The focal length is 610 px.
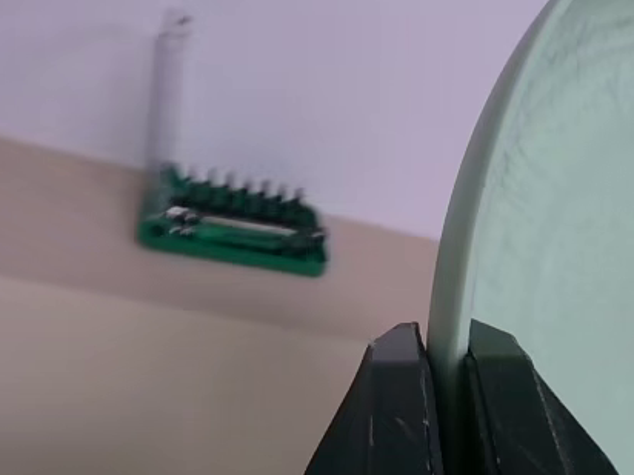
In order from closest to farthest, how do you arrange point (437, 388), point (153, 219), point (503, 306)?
point (437, 388)
point (503, 306)
point (153, 219)

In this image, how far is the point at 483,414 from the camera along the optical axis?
2.70 inches

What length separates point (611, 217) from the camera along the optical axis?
13.4 cm

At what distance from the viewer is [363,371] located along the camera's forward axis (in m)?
0.077

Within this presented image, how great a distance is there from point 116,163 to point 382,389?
1.789 feet

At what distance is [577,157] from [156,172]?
1.540 feet

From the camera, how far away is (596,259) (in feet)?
0.425

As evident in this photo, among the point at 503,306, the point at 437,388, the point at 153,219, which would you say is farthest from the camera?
the point at 153,219

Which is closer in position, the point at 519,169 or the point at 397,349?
the point at 397,349

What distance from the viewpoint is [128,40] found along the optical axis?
0.527 meters

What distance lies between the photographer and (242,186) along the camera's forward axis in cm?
60.3

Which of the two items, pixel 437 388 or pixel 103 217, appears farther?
pixel 103 217

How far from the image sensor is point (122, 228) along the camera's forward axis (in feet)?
1.625

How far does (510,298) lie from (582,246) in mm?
26

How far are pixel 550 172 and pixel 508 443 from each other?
7.7 centimetres

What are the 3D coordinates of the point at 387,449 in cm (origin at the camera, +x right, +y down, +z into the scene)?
(0.8, 2.3, 6.5)

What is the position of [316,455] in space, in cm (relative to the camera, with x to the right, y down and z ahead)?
(0.0, 2.5, 6.8)

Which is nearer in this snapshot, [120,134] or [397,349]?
[397,349]

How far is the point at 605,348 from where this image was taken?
12.8cm

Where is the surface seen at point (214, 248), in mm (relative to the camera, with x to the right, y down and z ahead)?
(-79, 9, 491)

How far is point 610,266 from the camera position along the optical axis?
0.131 metres

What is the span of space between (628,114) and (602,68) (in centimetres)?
1.4

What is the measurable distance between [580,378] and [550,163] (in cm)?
4.7
